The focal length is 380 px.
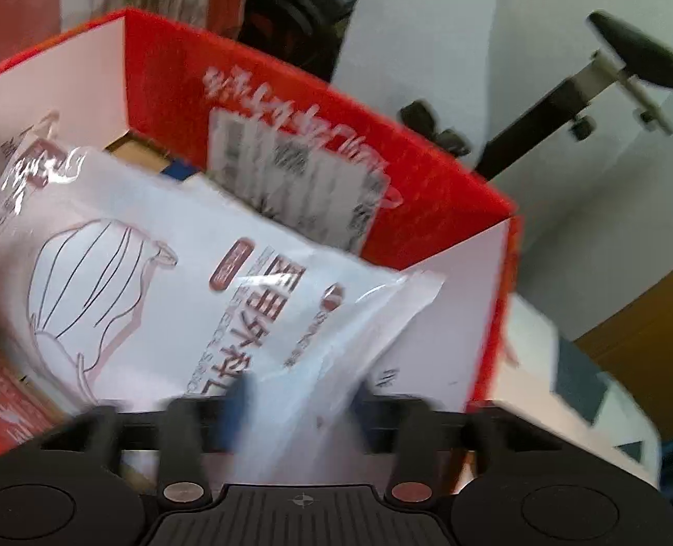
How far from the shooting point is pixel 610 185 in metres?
0.80

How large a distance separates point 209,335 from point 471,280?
0.438ft

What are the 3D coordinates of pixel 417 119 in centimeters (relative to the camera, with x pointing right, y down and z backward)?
(14.0, -25.8, -60.7)

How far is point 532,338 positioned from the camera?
351mm

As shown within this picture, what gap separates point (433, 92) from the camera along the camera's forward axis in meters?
0.75

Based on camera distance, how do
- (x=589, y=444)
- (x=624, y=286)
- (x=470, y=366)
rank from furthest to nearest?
1. (x=624, y=286)
2. (x=589, y=444)
3. (x=470, y=366)

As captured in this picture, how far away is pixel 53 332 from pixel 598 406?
479 mm

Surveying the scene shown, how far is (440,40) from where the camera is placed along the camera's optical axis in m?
0.71

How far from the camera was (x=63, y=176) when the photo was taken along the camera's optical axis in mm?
174

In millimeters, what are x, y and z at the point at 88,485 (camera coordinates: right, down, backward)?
(-41, 36, -47)

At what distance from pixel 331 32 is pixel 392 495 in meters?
0.84

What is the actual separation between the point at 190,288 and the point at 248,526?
4.62 inches

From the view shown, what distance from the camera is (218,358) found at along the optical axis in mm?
143

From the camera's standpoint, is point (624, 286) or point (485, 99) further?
point (485, 99)

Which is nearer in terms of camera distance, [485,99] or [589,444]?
[589,444]

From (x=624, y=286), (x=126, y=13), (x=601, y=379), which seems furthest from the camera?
(x=624, y=286)

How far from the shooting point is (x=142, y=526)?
0.04 m

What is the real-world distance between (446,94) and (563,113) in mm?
256

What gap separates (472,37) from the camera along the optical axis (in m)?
0.72

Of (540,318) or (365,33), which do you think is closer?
(540,318)

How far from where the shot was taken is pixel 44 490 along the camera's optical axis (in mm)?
43

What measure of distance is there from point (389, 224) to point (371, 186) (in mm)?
28

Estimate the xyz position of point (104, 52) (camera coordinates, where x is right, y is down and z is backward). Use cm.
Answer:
(-16.4, -16.5, -21.0)
